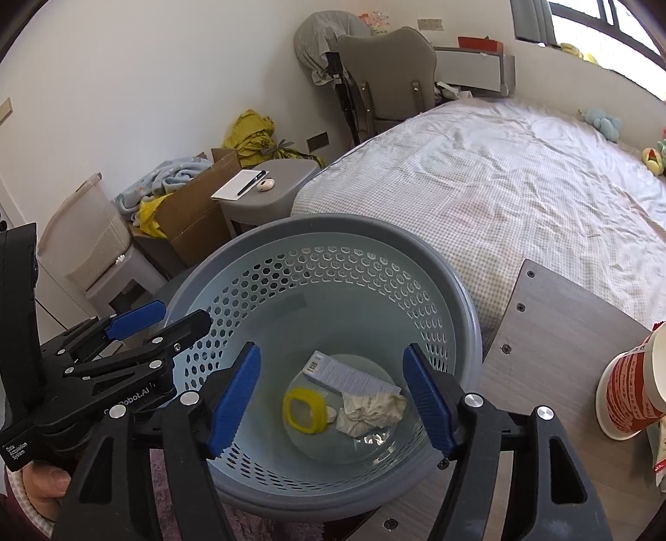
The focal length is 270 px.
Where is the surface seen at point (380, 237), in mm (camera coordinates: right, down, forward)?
(45, -32, 248)

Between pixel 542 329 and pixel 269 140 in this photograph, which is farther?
pixel 269 140

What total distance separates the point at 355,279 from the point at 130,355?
245 millimetres

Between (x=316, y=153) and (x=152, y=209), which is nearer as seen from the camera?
(x=152, y=209)

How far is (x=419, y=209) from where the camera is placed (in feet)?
1.46

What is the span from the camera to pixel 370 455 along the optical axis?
30.9cm

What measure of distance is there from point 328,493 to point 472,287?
312 mm

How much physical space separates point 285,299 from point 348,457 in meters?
0.25

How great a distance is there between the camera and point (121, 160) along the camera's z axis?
78.5 centimetres

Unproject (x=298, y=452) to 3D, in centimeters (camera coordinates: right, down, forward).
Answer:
(-5.1, 26.5, 31.8)

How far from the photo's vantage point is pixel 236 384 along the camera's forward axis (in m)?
0.09

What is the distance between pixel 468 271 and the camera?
13.48 inches

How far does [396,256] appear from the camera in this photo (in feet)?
0.80

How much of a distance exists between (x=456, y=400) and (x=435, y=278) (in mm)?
141

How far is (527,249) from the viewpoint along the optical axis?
33.4 centimetres

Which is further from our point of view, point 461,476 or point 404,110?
point 404,110

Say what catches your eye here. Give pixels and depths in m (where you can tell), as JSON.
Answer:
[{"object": "bed", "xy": [505, 185], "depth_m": 0.449}, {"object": "yellow ring lid", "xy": [304, 409]}, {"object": "grey perforated trash basket", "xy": [457, 301], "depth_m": 0.176}, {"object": "crumpled white tissue", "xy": [371, 411], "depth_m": 0.319}, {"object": "barcode", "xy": [313, 363], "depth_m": 0.399}, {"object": "wooden table", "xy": [557, 336], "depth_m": 0.152}]

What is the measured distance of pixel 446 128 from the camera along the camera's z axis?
69.1 centimetres
